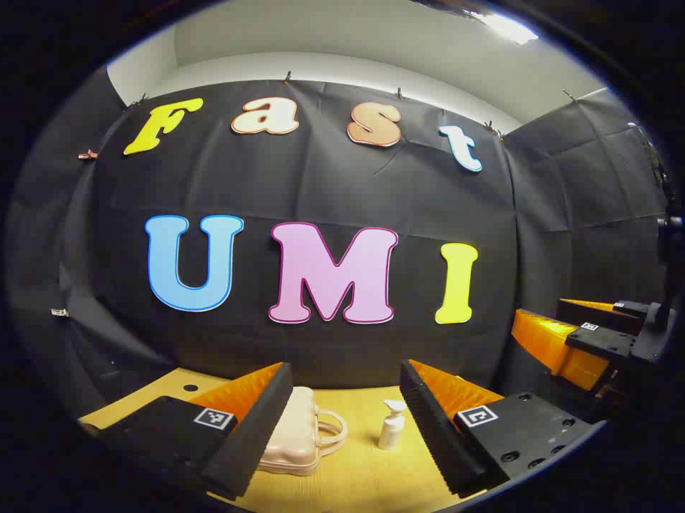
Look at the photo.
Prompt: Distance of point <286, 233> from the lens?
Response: 63.1 cm.

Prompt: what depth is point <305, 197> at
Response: It's about 65.5 cm away.

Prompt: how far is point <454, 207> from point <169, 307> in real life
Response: Estimated: 104.8 cm.

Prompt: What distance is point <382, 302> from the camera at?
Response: Point <382, 302> sits about 65.0 cm away.

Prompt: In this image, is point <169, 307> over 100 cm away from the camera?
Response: No.

